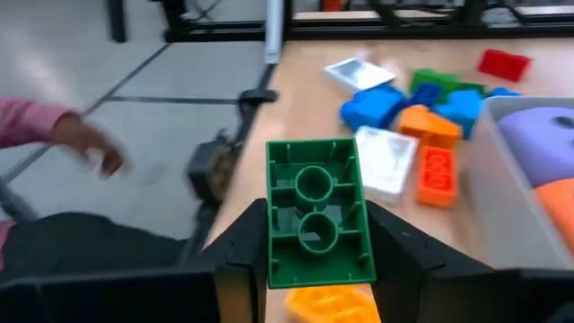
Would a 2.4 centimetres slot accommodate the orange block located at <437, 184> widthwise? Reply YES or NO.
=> NO.
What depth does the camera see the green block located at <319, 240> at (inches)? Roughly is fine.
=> 4
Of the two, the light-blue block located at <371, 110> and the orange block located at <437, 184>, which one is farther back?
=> light-blue block
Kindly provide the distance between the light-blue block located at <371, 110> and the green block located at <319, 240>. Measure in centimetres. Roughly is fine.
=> 28
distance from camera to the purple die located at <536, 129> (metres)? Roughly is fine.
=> 0.22
